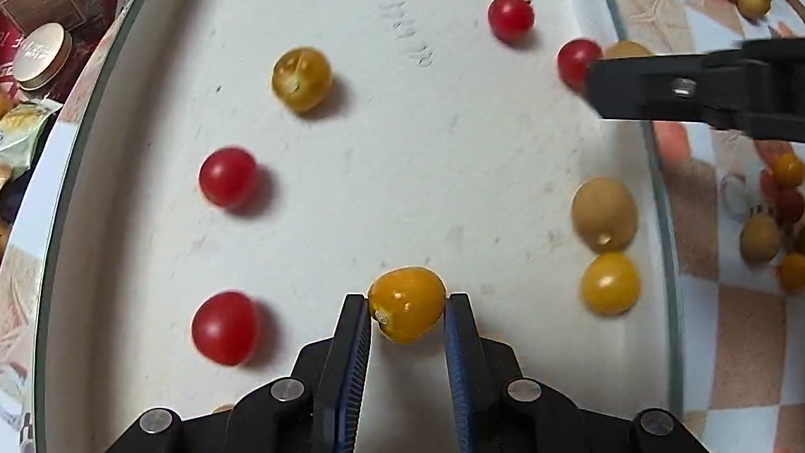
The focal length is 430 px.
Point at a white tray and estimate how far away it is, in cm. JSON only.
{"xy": [452, 154], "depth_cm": 16.8}
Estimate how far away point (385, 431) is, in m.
0.13
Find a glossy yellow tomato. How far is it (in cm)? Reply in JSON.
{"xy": [409, 297], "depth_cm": 11.5}
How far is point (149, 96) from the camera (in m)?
0.16
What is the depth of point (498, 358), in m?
0.09
